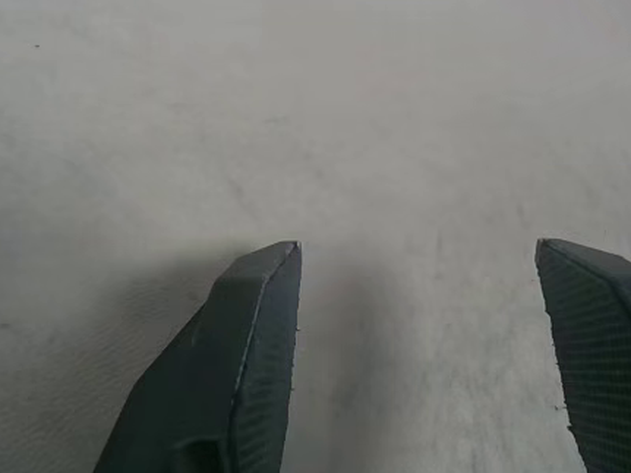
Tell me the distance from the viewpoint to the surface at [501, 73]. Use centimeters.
22.9 cm
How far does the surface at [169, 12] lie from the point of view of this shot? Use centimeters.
13.7 cm
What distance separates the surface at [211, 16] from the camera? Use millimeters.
145 mm
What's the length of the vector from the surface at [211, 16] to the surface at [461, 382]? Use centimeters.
10.8 cm
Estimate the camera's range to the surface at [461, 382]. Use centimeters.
12.8 cm
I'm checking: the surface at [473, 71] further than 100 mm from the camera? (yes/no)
yes
